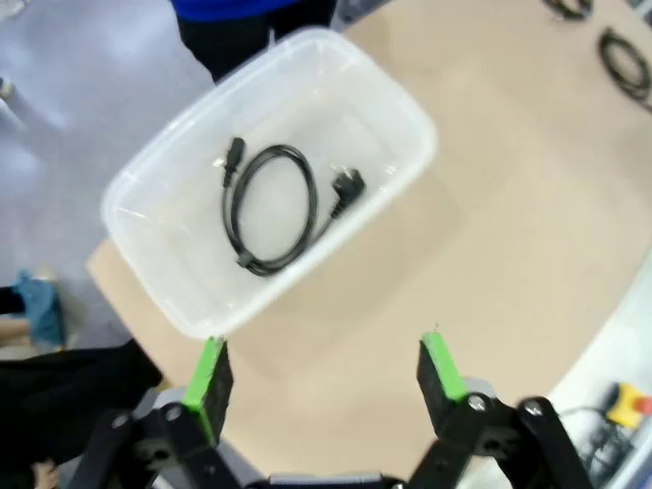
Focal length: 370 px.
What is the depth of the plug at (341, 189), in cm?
43.4
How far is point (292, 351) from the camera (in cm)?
44.8
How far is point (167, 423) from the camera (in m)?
0.093
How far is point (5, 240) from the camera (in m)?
1.417
